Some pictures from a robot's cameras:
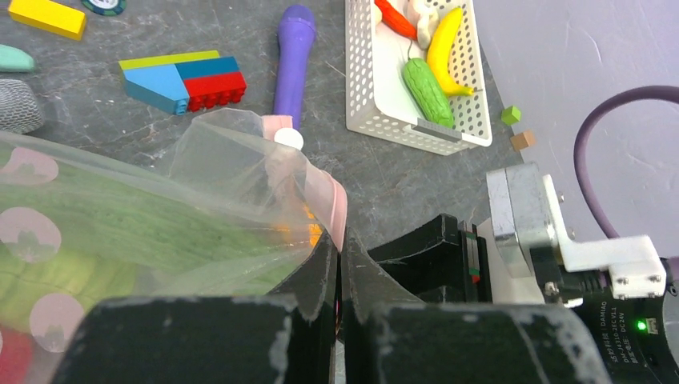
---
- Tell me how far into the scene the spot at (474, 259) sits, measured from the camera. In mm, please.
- About 192 mm
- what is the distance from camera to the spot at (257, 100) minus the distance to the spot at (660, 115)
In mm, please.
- About -115 mm
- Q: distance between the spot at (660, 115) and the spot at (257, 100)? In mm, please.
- About 606 mm
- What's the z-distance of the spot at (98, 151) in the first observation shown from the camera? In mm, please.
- About 320 mm
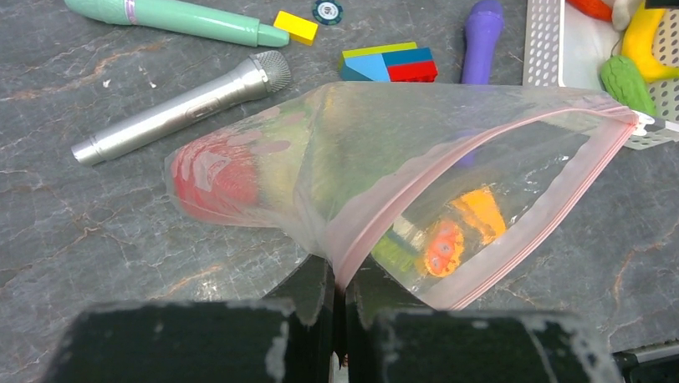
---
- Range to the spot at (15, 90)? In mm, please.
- About 382 mm
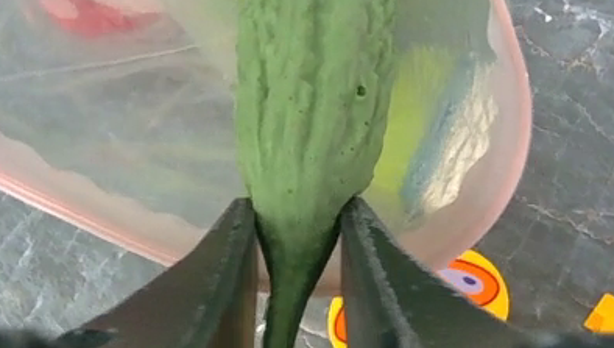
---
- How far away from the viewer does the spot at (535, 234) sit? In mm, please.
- About 268 mm
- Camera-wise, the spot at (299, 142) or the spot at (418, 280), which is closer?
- The spot at (418, 280)
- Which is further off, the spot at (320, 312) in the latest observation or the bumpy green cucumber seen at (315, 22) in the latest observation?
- The spot at (320, 312) in the latest observation
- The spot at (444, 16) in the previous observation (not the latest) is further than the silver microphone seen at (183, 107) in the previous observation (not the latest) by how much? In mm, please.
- About 123 mm
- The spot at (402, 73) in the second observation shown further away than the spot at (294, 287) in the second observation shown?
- Yep
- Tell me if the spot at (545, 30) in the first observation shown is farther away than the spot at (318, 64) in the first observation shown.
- Yep
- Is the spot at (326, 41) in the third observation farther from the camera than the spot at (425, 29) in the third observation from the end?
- Nope
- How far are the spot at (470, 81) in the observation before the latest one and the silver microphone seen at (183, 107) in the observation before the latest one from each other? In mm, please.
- About 336 mm
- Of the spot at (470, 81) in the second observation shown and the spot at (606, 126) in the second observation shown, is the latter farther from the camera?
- Nope
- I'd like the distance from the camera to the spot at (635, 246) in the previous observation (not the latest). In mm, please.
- About 465 mm
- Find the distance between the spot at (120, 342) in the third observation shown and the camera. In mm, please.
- About 73 mm
